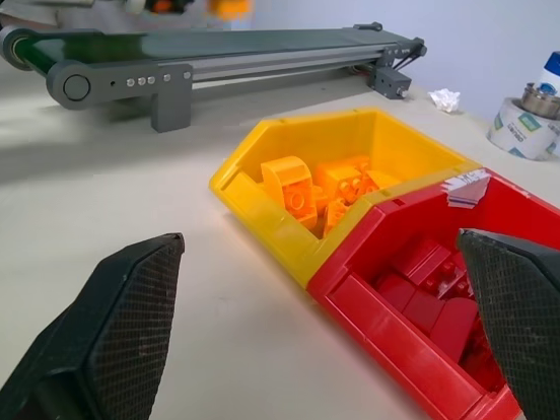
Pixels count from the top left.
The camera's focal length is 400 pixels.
Report the depth value at the spot at 412,96. (in cm) Return JSON. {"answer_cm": 68.4}
How far away does the spot at 394,62 sit from the point where this was shot in cm? Return JSON. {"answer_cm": 69.9}
By how much does the camera's distance to the spot at 222,144 exceed its distance to the spot at 270,160 in cm? Return JSON. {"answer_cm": 9.0}
Identify the one closer to the camera: the spot at 65,122 or the spot at 427,141. Return JSON. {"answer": "spot at 427,141"}
distance camera the spot at 350,261
(in cm) Return JSON. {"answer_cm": 22.2}
